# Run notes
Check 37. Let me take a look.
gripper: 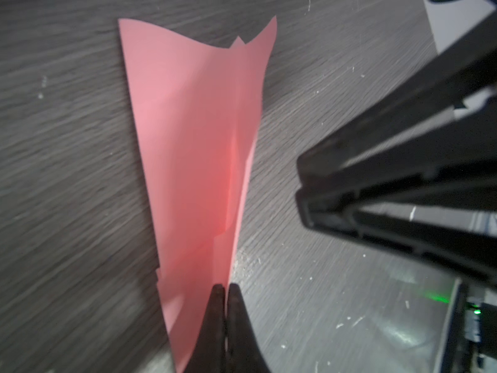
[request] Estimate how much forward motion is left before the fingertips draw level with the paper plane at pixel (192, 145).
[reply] The remaining forward travel before the fingers are even with the paper plane at pixel (192, 145) is 1.8 inches.
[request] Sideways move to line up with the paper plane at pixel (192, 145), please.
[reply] Lining my fingers up with the paper plane at pixel (192, 145) takes a sideways move of 0.6 inches to the left.
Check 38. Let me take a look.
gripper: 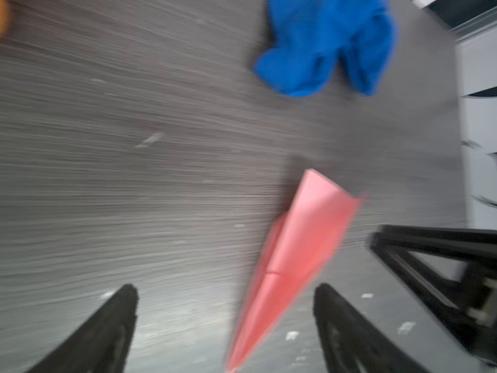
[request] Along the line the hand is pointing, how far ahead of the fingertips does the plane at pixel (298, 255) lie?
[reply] Looking down the gripper's axis, the fingertips are behind the plane at pixel (298, 255) by 4.3 inches.
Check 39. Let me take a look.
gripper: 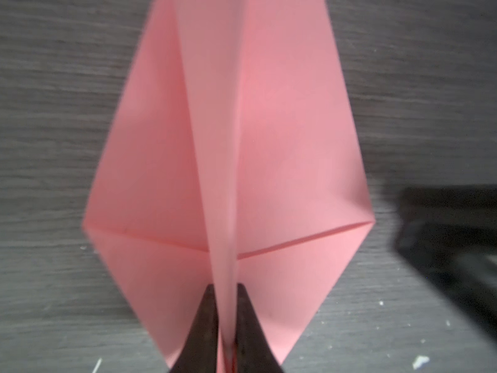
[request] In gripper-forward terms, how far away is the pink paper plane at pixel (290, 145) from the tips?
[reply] The forward distance from the fingertips along the approach axis to the pink paper plane at pixel (290, 145) is 1.1 inches.
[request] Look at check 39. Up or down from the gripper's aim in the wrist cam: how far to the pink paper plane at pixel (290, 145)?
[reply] According to the wrist camera, the pink paper plane at pixel (290, 145) sits relative to the claw's center line at 2.3 inches up.
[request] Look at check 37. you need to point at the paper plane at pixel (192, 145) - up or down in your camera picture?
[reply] To point right at the paper plane at pixel (192, 145), the image-frame shift for the gripper is up.
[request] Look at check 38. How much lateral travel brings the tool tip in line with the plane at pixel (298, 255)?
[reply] Seen from the wrist camera, the plane at pixel (298, 255) is offset from the fingertips by 3.4 inches to the right.
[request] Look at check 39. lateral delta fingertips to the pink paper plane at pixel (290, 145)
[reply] The off-center distance of the pink paper plane at pixel (290, 145) from the gripper centerline is 1.2 inches to the right.
